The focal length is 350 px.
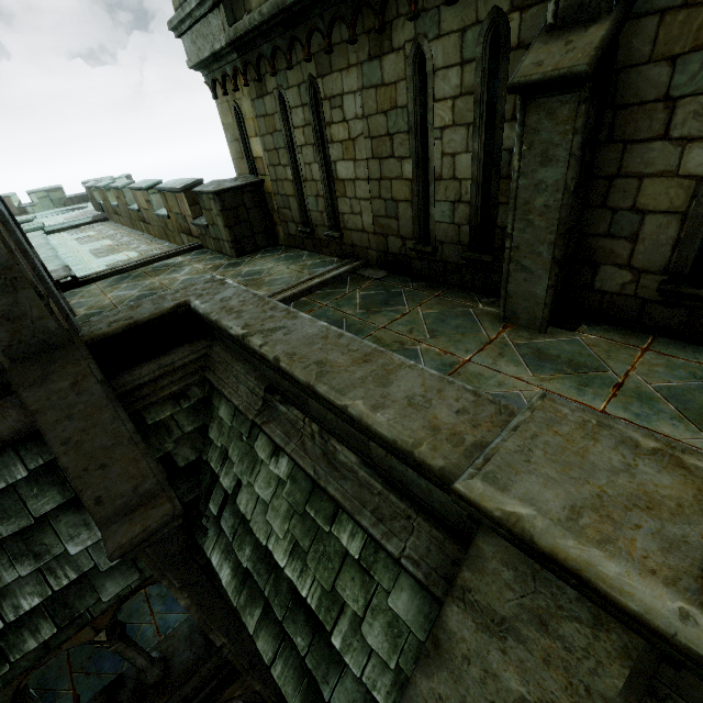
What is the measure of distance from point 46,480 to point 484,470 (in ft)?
15.5

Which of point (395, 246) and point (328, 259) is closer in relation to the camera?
point (395, 246)

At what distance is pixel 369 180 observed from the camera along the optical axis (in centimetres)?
579

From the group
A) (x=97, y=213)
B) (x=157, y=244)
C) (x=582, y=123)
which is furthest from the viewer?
(x=97, y=213)

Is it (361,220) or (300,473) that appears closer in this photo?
(300,473)

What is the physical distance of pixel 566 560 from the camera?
1.35 meters

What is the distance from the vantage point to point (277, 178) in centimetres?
773

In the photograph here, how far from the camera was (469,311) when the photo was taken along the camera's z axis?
15.8ft

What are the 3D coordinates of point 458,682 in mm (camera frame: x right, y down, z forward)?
(491, 1517, 1610)

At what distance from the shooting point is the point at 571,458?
66.6 inches

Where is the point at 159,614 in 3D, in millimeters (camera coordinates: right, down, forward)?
(-3670, 5037, 6730)

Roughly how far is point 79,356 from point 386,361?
3.46m

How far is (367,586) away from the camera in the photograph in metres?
2.67

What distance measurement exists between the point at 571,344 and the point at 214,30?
27.3 ft

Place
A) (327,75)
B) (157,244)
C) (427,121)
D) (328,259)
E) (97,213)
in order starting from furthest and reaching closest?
(97,213) > (157,244) > (328,259) > (327,75) > (427,121)

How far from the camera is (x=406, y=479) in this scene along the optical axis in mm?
2676

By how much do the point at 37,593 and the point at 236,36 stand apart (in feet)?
28.2

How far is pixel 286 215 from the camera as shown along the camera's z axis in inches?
320

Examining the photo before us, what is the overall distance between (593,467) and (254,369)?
11.6 feet

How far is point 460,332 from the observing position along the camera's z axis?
4.39m

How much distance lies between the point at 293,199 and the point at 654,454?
7.56 meters

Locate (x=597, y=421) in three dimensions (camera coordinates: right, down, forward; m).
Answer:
(1.30, 0.37, 1.86)

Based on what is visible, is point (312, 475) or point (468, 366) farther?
point (468, 366)
